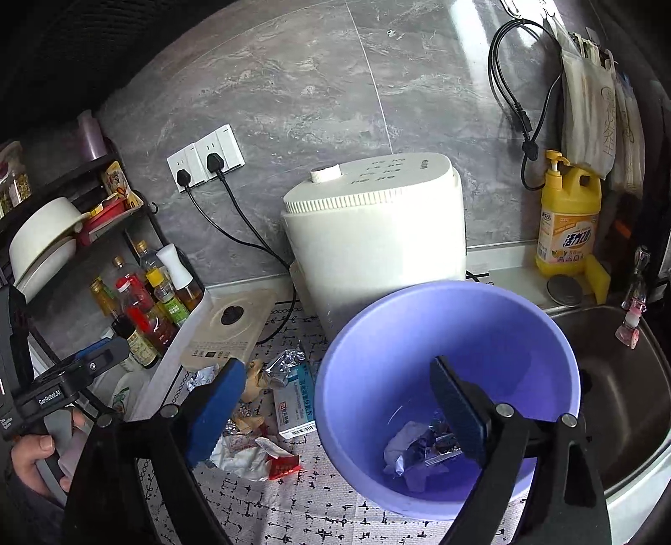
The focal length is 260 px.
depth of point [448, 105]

30.6 cm

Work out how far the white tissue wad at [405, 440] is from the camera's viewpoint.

24.2 cm

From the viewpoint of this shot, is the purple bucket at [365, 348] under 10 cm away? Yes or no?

no

